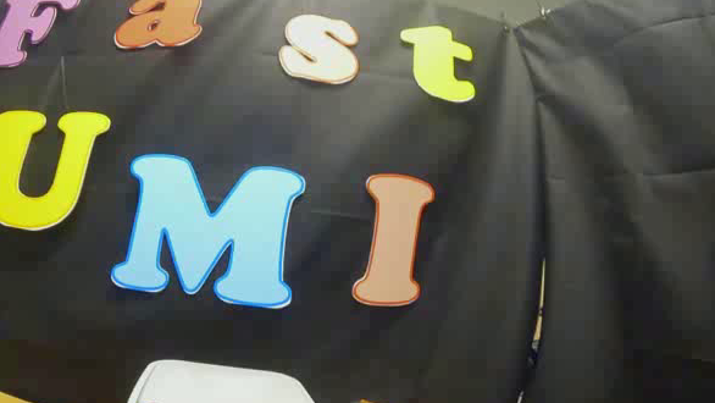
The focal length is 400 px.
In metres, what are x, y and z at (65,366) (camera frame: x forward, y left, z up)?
(0.550, 0.573, -0.375)

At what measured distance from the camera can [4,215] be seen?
1.837ft

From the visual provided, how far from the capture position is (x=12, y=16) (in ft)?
2.109

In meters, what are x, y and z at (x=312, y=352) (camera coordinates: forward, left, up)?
(0.709, 0.077, -0.334)

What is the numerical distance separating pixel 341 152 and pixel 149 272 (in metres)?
0.468

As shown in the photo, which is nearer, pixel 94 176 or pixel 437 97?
pixel 94 176

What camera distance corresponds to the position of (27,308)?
548 mm

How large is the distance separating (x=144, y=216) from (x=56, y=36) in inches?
25.01

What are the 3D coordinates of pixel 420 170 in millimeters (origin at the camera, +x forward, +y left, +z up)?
(845, -139, 78)

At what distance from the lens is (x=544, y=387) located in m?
0.645

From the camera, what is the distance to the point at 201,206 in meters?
0.685

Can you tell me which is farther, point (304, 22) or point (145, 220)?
point (304, 22)

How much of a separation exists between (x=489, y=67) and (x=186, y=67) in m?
0.763

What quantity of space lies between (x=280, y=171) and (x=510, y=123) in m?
0.571

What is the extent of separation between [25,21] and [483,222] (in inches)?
51.41

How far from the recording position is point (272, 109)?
787 mm

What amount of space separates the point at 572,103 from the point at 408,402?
0.851 metres

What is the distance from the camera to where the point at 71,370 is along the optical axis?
21.78 inches

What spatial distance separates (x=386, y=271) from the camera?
0.777 metres

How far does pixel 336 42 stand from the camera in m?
0.882

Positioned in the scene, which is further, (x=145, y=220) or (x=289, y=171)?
(x=289, y=171)
